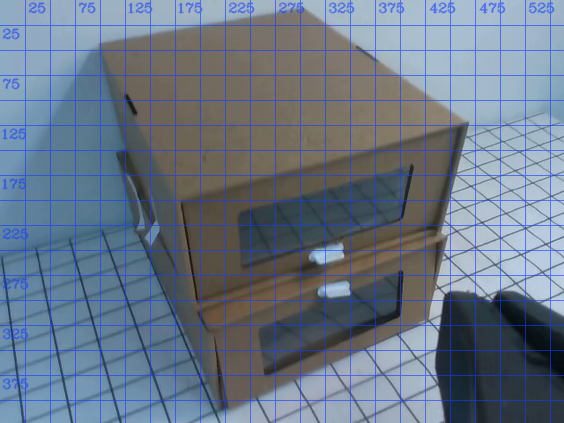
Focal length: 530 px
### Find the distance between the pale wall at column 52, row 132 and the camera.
Maybe 678 mm.

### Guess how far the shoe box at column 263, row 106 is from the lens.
Approximately 518 mm.

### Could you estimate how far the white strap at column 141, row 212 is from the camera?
Close to 631 mm.

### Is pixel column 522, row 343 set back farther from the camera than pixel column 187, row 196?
no

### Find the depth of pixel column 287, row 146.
It's roughly 460 mm from the lens.

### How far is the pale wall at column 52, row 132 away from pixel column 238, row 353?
Around 376 mm, point to point.

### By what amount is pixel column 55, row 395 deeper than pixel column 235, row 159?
146 mm.

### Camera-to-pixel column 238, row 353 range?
The camera is 525 mm from pixel column 238, row 353.

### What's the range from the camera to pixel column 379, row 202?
Pixel column 379, row 202 sits about 518 mm away.

